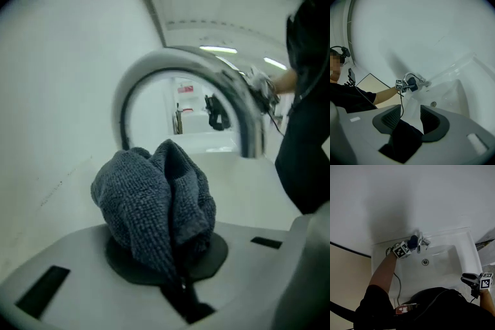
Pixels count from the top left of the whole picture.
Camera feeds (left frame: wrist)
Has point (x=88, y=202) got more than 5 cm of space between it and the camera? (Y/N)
Y
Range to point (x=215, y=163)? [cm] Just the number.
46
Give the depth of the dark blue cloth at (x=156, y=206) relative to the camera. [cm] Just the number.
6
